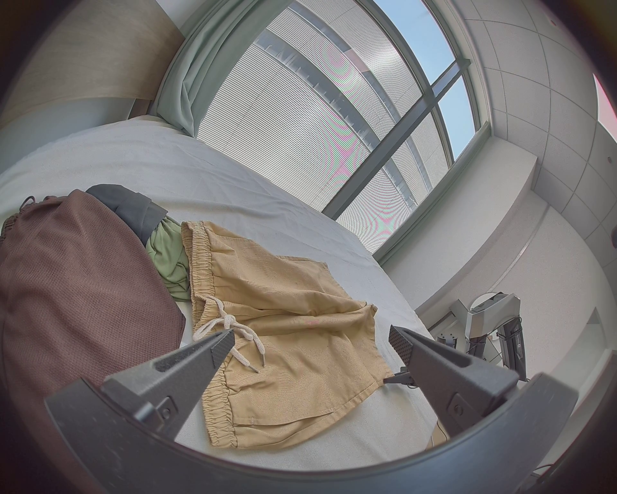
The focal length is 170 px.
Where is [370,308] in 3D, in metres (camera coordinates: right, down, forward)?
(0.180, 0.176, 0.452)

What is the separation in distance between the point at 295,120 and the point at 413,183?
143.8 cm

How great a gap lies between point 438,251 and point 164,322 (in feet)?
7.559

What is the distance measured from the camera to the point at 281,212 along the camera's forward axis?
72.6cm

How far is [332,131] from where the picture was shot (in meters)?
1.103

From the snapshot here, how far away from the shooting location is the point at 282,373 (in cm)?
21.0

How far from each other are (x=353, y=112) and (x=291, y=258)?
1.281 m

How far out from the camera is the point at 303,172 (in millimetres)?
1264

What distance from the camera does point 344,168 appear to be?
53.83 inches

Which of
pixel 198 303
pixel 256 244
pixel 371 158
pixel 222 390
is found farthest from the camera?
pixel 371 158

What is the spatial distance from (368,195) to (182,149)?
1526 millimetres

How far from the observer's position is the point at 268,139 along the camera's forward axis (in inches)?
39.29

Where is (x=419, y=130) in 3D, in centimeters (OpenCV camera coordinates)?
(111.2, -116.9, 125.5)

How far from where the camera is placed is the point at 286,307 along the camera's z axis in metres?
0.265

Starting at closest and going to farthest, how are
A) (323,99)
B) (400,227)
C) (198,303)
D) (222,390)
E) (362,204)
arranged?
(222,390)
(198,303)
(323,99)
(362,204)
(400,227)

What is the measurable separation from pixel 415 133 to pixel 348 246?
1.363 meters

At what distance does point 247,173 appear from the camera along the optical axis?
864 millimetres

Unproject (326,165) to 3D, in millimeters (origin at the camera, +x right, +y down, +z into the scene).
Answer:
(155, -684, 1291)

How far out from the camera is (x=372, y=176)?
4.501 ft

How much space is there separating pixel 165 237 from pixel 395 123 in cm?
179.9

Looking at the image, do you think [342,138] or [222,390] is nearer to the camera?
[222,390]

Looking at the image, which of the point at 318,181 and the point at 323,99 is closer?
the point at 323,99

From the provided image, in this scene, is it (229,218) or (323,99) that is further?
(323,99)
